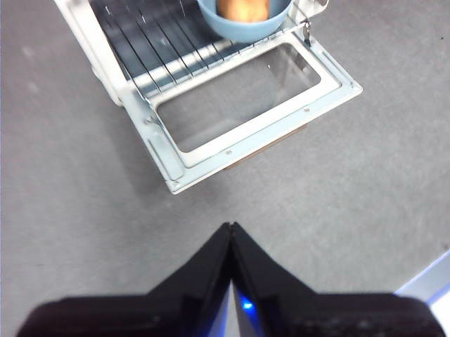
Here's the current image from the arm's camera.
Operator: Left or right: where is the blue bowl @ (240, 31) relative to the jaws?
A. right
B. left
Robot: A.
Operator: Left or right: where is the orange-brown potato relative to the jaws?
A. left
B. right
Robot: B.
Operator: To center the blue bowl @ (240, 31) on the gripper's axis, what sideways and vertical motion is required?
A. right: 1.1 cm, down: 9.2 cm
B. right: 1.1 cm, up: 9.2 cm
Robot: B.
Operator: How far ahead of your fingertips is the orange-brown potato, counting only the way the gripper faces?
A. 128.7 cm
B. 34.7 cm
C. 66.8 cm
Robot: B.
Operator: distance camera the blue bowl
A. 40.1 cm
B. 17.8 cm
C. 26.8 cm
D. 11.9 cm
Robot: A.
